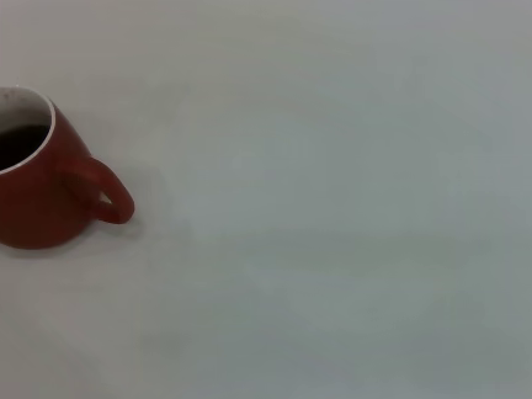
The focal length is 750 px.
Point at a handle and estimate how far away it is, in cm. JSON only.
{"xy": [115, 212], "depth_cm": 55.7}
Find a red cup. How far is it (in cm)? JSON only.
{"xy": [36, 203], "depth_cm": 52.4}
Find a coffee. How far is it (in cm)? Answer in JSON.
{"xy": [16, 144], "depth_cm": 55.2}
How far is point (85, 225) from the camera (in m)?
0.570
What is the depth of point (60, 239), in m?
0.563
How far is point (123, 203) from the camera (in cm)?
55.1
